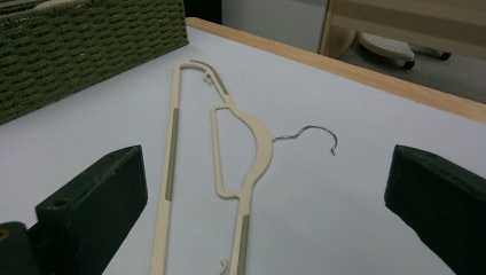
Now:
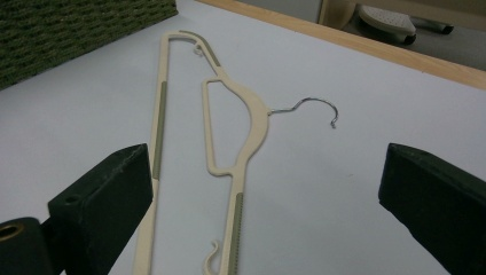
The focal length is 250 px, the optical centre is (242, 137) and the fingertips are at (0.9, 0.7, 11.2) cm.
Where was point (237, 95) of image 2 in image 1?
[244, 122]
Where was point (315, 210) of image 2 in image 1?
[318, 231]
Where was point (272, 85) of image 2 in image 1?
[276, 113]
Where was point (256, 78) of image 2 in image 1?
[261, 106]
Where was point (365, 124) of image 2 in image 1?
[363, 151]
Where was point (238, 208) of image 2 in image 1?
[244, 229]
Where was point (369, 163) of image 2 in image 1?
[368, 187]
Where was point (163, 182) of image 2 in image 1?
[175, 204]
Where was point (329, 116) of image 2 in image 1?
[329, 143]
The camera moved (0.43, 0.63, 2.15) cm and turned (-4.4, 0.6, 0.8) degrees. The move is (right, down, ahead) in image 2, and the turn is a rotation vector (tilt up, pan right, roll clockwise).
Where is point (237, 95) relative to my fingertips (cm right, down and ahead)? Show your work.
In image 1: (244, 122)
Lens distortion: small
Corrected for the turn = (244, 122) rotated by (4.4, -0.6, -0.8) degrees = (241, 103)
Parallax in y = 103 - 95 = 8 px, too small to triangulate
Depth: about 30.9 cm
Right of the camera = (x - centre x) * depth / focal length = (237 - 242) * 30.9 / 250 = -0.6 cm
Down from the camera = (y - centre y) * depth / focal length = (95 - 137) * 30.9 / 250 = -5.2 cm
From the fingertips = (right, down, depth) - fingertips = (-0.6, -5.2, 30.9) - (0.9, 0.7, 11.2) = (-1.5, -5.9, 19.7) cm
Between the fingers? no
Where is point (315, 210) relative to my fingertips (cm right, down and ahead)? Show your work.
In image 1: (318, 231)
Lens distortion: small
Corrected for the turn = (318, 231) rotated by (4.4, -0.6, -0.8) degrees = (314, 208)
Parallax in y = 208 - 210 = -2 px, too small to triangulate
Depth: about 20.6 cm
Right of the camera = (x - centre x) * depth / focal length = (315 - 242) * 20.6 / 250 = 6.0 cm
Down from the camera = (y - centre y) * depth / focal length = (210 - 137) * 20.6 / 250 = 6.0 cm
From the fingertips = (right, down, depth) - fingertips = (6.0, 6.0, 20.6) - (0.9, 0.7, 11.2) = (5.1, 5.3, 9.4) cm
Between the fingers? no
